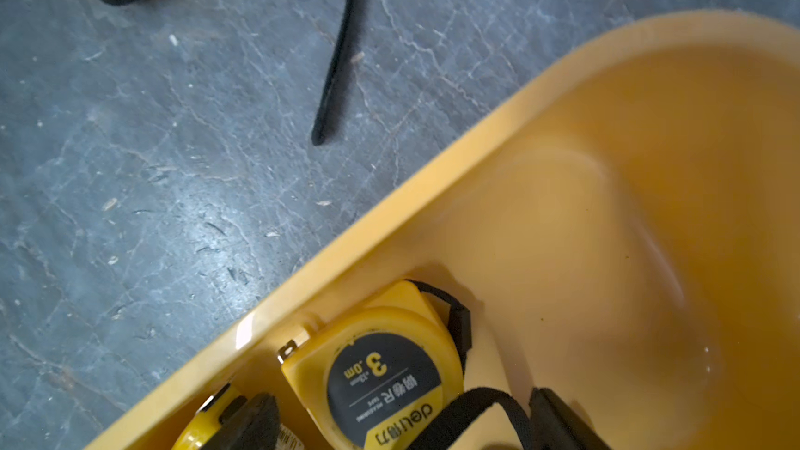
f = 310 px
<question>In the direction the gripper is pointing, how far off is the black label located at (381, 380)?</question>
<answer>1.0 cm</answer>
<question>From the wrist camera's point of view, how high or low is the black label located at (381, 380) relative to the gripper's aim?</question>
<answer>up by 0.3 cm</answer>
